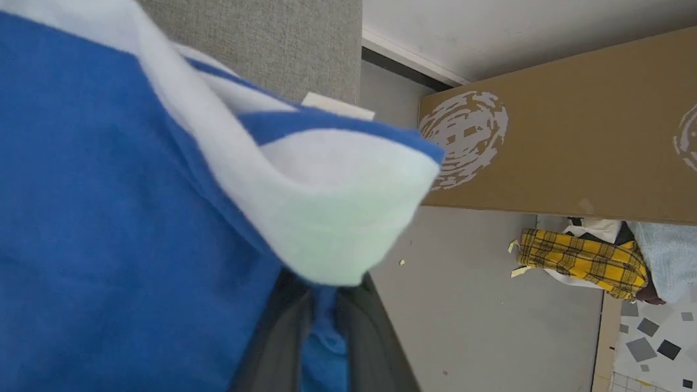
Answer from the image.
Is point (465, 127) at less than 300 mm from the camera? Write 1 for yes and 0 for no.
0

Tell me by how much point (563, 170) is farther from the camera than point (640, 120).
77 mm

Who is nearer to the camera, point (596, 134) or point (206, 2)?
point (206, 2)

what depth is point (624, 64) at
444 mm

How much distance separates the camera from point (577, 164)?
494 mm

